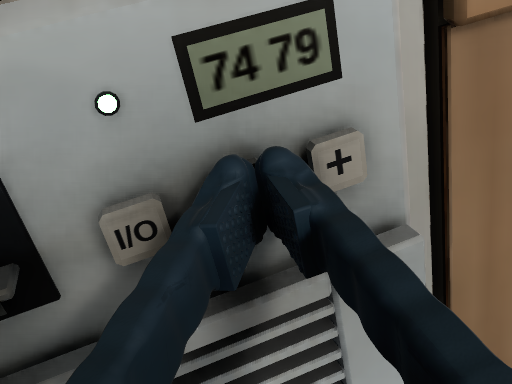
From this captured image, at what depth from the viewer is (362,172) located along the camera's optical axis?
7.41 inches

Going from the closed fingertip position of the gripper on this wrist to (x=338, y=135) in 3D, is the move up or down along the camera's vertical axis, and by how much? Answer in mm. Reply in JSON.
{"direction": "up", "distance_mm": 20}

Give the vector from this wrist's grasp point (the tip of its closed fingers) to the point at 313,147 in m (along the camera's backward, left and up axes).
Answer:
(-0.001, -0.020, 0.015)

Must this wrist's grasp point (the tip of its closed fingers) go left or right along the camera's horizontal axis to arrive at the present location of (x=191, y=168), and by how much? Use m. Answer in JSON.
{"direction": "left", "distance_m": 0.025}

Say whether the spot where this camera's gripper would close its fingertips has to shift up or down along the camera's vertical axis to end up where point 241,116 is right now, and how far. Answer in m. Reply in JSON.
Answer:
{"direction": "up", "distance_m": 0.026}

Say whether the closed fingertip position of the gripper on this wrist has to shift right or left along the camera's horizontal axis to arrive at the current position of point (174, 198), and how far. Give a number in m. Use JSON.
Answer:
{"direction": "left", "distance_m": 0.032}

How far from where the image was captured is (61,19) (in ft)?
0.469

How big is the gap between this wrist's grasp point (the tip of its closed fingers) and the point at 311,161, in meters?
0.022

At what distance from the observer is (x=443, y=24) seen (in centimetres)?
28.8

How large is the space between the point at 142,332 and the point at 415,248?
132mm

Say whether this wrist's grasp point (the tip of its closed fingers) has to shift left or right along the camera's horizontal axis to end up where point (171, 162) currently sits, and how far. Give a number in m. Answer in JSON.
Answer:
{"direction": "left", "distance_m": 0.032}

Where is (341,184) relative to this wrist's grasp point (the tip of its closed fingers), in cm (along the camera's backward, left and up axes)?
(-1.1, -3.2, 0.2)

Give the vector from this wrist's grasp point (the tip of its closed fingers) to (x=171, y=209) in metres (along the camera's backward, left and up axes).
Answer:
(-0.002, 0.033, -0.008)

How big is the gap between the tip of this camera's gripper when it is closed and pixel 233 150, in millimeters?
17

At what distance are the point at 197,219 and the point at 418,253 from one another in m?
0.107

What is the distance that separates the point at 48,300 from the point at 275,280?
8.6 cm

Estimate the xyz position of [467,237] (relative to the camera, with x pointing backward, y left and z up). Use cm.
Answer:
(-35.9, -15.9, -3.4)

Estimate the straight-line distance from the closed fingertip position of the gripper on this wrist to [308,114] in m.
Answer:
0.034

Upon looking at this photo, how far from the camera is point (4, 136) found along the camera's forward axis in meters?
0.150

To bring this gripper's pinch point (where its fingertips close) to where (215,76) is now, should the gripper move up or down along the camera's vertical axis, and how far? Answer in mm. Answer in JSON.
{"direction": "up", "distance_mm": 38}
